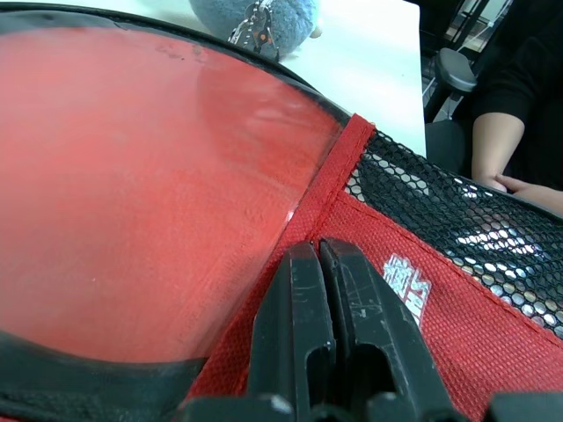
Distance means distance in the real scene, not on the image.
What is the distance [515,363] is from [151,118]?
143 mm

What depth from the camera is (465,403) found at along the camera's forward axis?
0.286 feet

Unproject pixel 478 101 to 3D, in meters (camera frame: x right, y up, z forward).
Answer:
(0.445, 0.253, 0.777)

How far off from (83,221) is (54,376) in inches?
1.63

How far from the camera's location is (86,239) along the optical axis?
95mm

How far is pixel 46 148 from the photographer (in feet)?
0.356

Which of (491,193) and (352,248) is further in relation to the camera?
(491,193)

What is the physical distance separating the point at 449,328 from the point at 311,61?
0.225m

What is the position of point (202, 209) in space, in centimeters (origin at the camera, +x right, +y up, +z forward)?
(-2.5, 0.1, 10.9)

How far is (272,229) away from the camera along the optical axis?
111 millimetres

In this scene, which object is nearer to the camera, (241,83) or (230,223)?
(230,223)

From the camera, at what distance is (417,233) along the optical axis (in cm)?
11.9

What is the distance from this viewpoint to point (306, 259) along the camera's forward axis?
3.24 inches

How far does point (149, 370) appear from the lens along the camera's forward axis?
0.080 metres

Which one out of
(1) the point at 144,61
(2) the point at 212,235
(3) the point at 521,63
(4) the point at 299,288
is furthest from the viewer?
(3) the point at 521,63

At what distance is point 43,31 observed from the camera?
14.3 cm

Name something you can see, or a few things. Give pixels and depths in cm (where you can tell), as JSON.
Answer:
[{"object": "black mesh panel", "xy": [457, 228]}, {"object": "small white logo", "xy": [406, 282], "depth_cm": 10.6}, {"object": "metal clip", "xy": [253, 18]}]

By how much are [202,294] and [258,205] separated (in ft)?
0.115
